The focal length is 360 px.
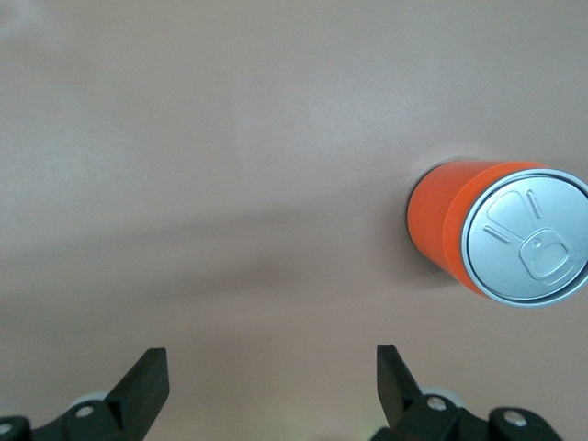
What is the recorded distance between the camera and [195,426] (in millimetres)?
700

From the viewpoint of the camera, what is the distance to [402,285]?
2.074 feet

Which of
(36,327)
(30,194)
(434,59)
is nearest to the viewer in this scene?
(434,59)

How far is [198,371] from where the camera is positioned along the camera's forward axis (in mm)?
678

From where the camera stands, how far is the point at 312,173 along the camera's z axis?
1.985 feet

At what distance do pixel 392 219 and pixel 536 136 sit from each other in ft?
0.88

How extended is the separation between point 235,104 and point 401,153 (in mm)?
289

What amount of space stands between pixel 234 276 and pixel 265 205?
141 mm

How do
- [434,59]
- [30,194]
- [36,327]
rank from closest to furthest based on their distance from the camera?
[434,59], [30,194], [36,327]

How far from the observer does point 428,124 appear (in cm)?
58.4

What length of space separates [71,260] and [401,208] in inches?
23.72

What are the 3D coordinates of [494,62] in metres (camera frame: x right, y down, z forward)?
(0.317, -0.254, 0.563)

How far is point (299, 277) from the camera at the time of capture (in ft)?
2.09

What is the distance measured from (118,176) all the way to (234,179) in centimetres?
20.5

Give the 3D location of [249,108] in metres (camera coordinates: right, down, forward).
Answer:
(-0.078, -0.188, 0.591)

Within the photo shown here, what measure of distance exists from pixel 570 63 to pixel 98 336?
94.4 centimetres

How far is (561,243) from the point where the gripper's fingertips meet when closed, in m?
0.40

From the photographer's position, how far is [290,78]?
1.903 ft

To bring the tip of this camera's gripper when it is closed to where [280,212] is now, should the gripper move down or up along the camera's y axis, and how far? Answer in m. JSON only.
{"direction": "up", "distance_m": 0.076}

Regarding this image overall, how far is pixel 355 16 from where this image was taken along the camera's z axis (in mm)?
560

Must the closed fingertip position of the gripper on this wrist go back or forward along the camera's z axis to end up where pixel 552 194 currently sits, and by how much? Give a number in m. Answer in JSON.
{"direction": "forward", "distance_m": 0.234}

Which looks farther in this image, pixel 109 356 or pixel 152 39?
pixel 109 356

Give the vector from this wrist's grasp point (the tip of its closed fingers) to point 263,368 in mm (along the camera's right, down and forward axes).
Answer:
(-52, 219, 508)

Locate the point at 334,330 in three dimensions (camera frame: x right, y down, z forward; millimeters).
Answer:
(71, 199, 652)

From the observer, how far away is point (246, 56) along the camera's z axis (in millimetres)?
577

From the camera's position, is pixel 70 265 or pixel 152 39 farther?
pixel 70 265
